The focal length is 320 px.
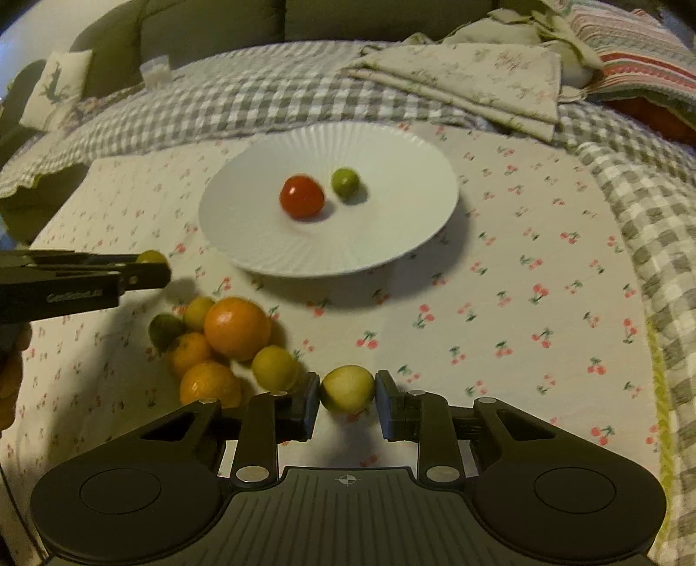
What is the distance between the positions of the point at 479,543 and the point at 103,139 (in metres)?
0.733

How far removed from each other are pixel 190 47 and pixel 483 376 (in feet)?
3.829

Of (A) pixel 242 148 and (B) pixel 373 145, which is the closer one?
(B) pixel 373 145

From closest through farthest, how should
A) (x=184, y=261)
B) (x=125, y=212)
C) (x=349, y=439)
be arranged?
(x=349, y=439) < (x=184, y=261) < (x=125, y=212)

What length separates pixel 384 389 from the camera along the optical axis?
4.54 inches

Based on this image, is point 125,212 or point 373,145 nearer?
point 373,145

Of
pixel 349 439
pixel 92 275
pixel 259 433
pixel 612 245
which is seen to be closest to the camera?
pixel 259 433

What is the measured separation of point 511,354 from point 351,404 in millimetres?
115

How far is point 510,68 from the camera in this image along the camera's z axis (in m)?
0.362

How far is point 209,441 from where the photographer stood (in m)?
0.072

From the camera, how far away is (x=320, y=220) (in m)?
0.271

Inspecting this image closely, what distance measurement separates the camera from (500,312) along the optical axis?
7.97 inches

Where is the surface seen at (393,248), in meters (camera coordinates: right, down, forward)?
(0.028, -0.033, 0.205)

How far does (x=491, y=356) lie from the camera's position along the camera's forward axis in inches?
7.30

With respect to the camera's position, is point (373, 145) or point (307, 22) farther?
point (307, 22)

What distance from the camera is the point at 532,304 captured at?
0.200 m

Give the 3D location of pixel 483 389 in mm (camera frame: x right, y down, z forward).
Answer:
(79, 52, 174)

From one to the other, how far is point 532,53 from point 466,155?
27.9 centimetres

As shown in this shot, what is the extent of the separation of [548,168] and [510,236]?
120 mm

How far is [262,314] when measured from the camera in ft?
0.628

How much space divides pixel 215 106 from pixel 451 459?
20.40 inches

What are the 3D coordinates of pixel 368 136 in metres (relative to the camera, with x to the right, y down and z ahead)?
(0.019, -0.164, 0.297)

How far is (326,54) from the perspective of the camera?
0.532 meters
